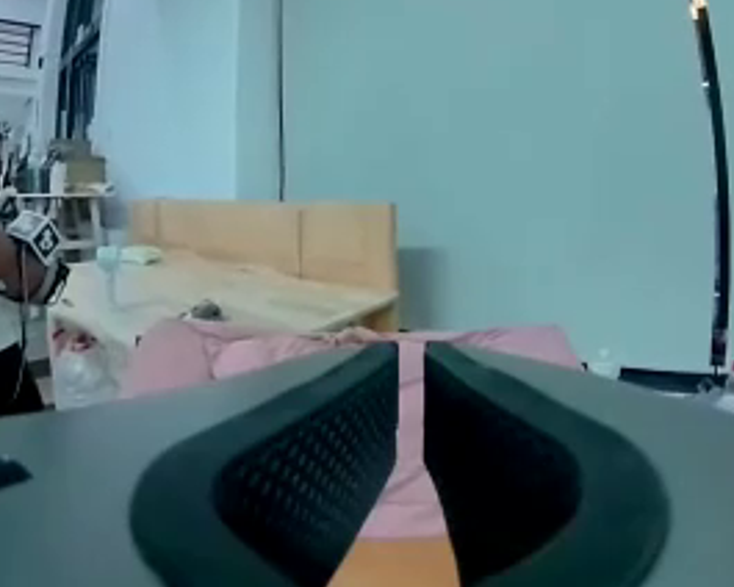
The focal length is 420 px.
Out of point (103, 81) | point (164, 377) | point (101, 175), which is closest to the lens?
point (164, 377)

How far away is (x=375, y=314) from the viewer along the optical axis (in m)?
1.263

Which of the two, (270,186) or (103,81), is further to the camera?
(103,81)

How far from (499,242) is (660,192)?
0.515 metres

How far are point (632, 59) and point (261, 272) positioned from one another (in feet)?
4.813

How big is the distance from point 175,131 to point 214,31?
2.088ft

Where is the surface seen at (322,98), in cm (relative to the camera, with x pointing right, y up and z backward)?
(-20.6, 82.3, -165.2)

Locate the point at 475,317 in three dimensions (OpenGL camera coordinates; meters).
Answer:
(0.366, -0.090, -1.450)

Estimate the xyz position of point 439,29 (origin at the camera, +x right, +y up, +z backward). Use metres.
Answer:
(0.247, 0.897, -1.216)

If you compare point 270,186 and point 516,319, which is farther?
point 270,186

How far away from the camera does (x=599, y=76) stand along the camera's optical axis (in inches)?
37.43

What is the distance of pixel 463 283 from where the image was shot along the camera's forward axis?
4.730ft

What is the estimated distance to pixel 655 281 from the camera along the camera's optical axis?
3.405ft

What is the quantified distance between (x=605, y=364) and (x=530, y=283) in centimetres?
33.5

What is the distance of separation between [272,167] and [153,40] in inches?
55.22

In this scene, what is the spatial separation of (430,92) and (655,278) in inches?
36.93

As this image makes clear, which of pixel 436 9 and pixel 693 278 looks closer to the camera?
pixel 693 278

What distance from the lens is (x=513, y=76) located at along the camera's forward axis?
111.0 cm

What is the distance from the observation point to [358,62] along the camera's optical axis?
1.477 metres

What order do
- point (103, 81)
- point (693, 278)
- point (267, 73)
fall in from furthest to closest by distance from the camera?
1. point (103, 81)
2. point (267, 73)
3. point (693, 278)

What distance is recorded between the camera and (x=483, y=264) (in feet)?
4.506

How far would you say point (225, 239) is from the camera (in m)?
1.846

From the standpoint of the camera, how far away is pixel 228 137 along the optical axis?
1.791 m
